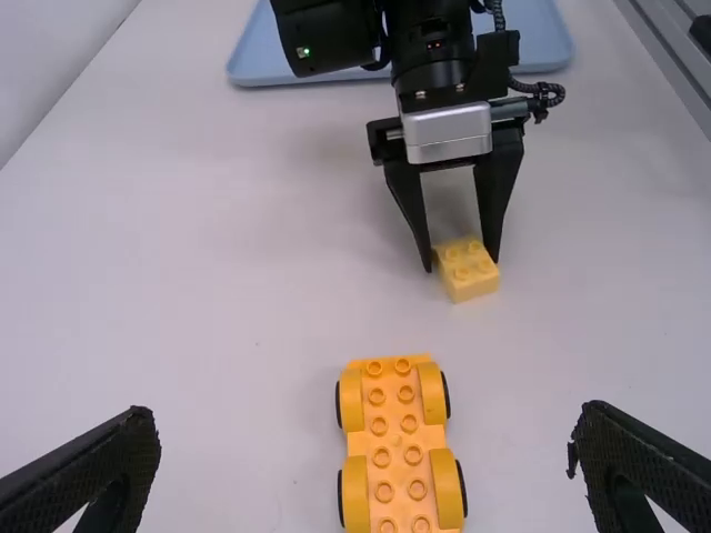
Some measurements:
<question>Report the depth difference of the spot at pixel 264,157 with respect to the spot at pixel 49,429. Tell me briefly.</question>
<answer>Estimated 5.6 inches.</answer>
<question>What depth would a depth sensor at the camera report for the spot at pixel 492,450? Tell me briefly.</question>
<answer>Around 9.3 inches.</answer>
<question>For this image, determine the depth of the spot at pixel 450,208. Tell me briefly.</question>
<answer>I'd say 13.6 inches.</answer>
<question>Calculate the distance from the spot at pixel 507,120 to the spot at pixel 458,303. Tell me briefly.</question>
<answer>It's about 4.7 inches.</answer>
